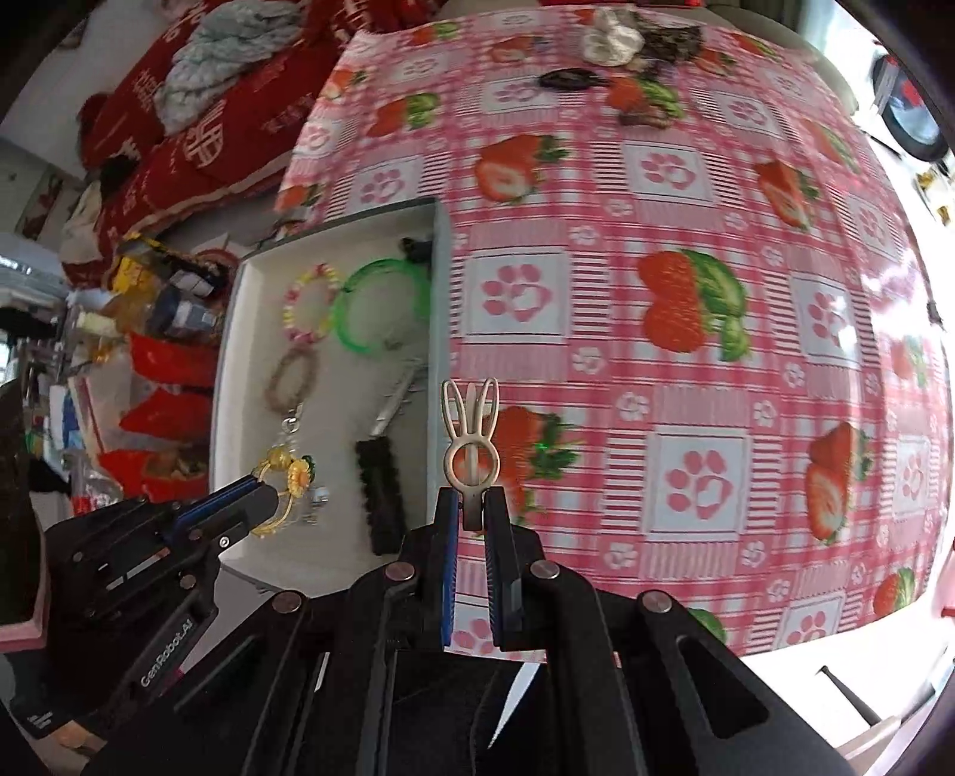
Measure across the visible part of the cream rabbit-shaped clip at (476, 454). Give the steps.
Real span ≈ 1.9 cm
Edge pixels: (445, 456), (498, 454)
Apparent span = √((498 − 445)² + (456 − 454)²) = 53 px
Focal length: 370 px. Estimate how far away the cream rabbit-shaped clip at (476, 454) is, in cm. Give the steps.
Depth = focal length × real span ÷ apparent span = 370 × 1.9 ÷ 53 = 13.3 cm
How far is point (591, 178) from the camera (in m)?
0.237
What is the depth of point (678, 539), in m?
0.193
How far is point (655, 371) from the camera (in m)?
0.210
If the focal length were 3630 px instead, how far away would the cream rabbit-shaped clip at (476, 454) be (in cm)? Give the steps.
Depth = focal length × real span ÷ apparent span = 3630 × 1.9 ÷ 53 = 130.1 cm
